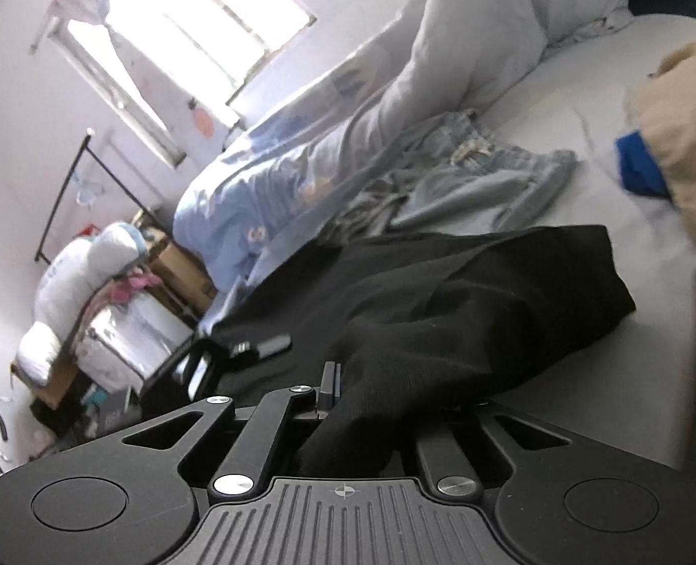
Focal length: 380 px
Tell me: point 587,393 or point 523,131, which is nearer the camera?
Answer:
In the depth comparison of point 587,393 and point 523,131, the closer one is point 587,393.
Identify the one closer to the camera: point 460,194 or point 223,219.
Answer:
Between point 460,194 and point 223,219, the one that comes first in depth is point 460,194.
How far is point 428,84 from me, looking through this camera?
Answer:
The distance from the camera to point 428,84 is 69.3 centimetres.
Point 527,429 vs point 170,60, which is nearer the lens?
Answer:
Between point 527,429 and point 170,60, the one that comes first in depth is point 527,429.
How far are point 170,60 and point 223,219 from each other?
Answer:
Point 170,60 and point 223,219 are 91.3 centimetres apart.
